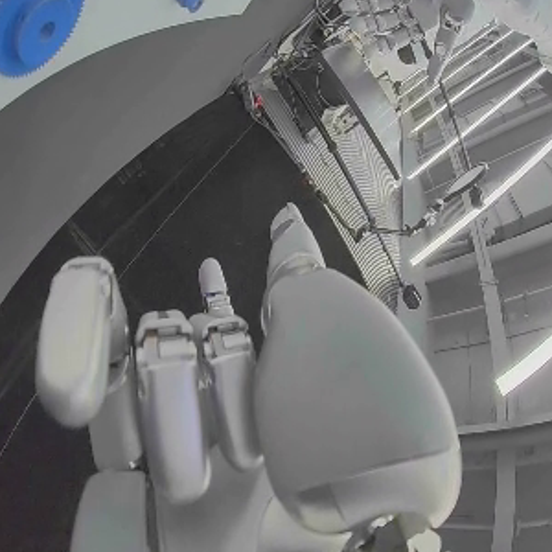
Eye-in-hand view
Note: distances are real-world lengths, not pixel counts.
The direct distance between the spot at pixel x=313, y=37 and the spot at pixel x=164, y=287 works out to 83 centimeters.
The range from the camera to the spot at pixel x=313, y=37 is 71 centimeters.
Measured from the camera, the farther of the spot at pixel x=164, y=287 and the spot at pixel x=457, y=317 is the spot at pixel x=457, y=317.
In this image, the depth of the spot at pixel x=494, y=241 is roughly 265 centimeters.
